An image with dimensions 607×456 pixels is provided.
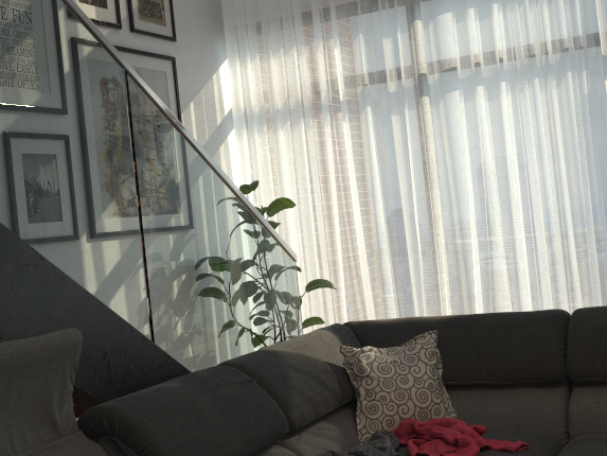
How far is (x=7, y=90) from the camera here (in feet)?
8.63

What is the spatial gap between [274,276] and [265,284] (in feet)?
0.29

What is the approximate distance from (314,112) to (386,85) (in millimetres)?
478

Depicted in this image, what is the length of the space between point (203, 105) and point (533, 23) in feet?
6.55

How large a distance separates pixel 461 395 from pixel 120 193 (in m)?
1.47

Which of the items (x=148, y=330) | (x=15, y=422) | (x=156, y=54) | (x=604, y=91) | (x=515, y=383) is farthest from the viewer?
(x=156, y=54)

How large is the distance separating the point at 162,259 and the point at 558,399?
1.48 metres

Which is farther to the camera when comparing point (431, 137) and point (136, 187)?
point (431, 137)

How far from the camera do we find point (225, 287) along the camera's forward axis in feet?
11.6

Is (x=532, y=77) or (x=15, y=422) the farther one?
(x=532, y=77)

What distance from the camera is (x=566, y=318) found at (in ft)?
11.4

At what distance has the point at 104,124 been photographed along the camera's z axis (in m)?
2.99

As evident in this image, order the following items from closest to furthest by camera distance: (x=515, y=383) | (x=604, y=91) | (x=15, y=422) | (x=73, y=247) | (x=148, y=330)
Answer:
(x=15, y=422)
(x=73, y=247)
(x=148, y=330)
(x=515, y=383)
(x=604, y=91)

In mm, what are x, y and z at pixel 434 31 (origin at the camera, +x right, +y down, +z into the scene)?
(749, -1121, 5300)

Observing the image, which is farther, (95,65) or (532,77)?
(532,77)

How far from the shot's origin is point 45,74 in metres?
2.77

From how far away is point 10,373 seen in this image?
90.6 inches

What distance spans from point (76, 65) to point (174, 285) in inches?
32.1

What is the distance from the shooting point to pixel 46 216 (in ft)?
8.93

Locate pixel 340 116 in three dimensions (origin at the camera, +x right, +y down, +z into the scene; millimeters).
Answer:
(222, -669, 5597)

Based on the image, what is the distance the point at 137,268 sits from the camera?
10.1 ft

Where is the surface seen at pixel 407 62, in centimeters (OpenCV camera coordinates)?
(59, -94, 528)

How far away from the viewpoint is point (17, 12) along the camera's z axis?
2690 mm
